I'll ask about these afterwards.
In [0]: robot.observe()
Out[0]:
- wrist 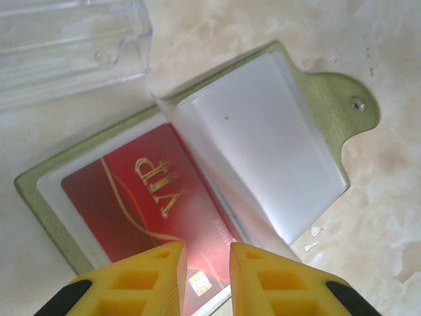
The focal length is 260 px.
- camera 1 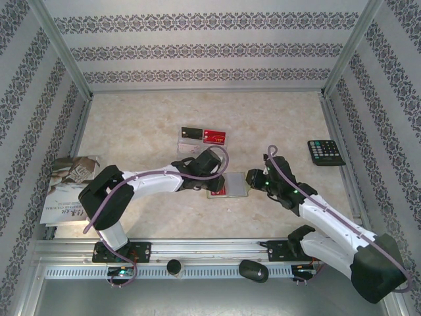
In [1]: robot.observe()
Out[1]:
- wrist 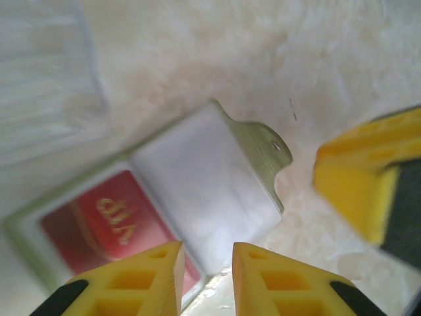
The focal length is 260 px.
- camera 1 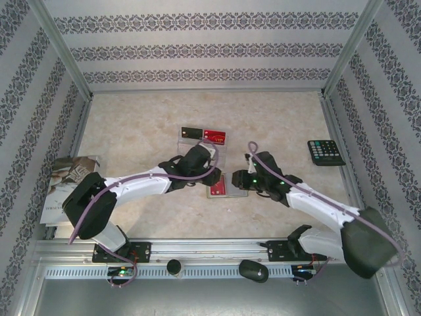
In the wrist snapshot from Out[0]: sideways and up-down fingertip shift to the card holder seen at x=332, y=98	right by 8.2 cm, up by 3.3 cm
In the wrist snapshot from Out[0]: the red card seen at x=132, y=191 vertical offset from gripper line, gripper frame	up by 1.0 cm
